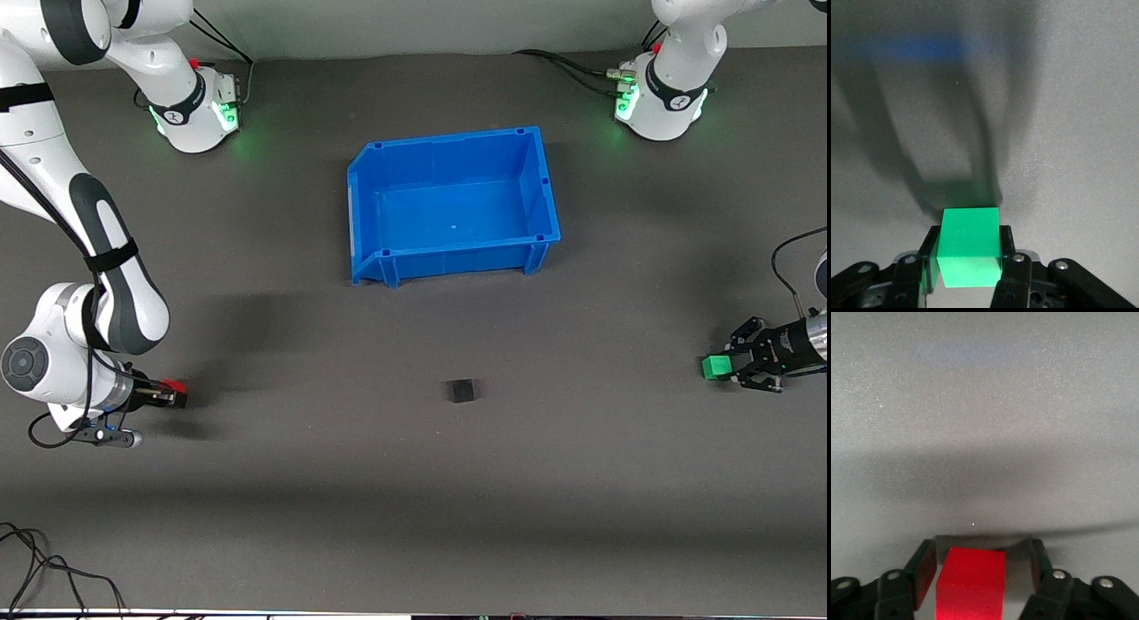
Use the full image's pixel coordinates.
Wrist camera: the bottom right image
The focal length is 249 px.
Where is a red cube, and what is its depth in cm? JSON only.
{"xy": [971, 581], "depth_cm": 12.1}
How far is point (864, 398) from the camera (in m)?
0.139
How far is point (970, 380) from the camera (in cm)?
13.5
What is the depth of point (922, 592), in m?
0.131
